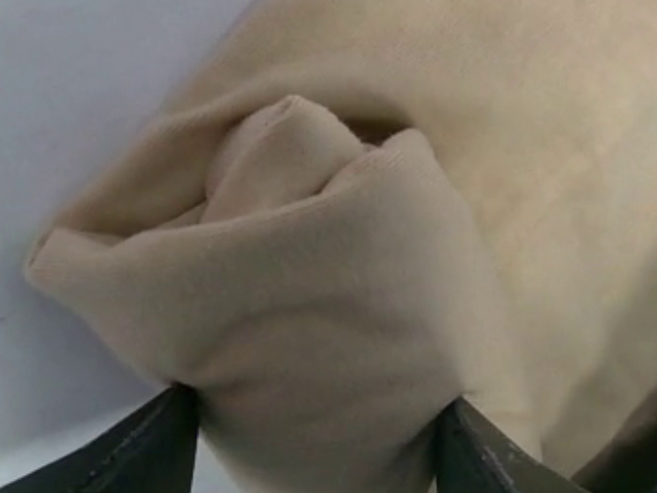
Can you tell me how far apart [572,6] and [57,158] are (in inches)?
3.97

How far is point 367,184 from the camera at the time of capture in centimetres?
12.4

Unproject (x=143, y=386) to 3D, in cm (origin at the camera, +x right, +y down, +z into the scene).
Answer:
(-3.7, 2.8, 15.2)

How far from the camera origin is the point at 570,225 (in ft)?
0.538

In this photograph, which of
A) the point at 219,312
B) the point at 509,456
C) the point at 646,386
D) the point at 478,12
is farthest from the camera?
the point at 646,386

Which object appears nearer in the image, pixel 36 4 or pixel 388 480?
pixel 36 4

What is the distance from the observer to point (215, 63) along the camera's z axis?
135 millimetres

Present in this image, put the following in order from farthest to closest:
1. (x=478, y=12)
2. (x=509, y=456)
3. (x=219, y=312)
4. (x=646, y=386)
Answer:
(x=646, y=386) > (x=478, y=12) > (x=219, y=312) > (x=509, y=456)

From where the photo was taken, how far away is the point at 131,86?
131 mm

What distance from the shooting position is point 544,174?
0.158 m

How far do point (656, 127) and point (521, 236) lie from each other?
0.128 feet

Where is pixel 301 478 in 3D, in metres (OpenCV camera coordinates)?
(-0.005, 0.044, 0.141)

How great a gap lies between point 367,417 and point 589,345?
0.076m

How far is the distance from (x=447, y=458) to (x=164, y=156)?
2.82 inches

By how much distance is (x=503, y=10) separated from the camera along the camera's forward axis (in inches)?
5.87

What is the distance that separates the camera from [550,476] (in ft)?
0.323

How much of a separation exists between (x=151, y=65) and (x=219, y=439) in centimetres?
6.8

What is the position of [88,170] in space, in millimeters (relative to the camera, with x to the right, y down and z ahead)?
(-41, -13, 133)

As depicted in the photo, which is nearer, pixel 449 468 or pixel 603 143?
pixel 449 468

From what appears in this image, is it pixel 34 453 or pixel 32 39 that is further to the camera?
pixel 34 453

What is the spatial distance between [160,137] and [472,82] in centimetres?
6.0

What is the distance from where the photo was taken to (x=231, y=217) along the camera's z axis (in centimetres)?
13.0

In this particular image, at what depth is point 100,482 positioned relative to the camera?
0.309ft
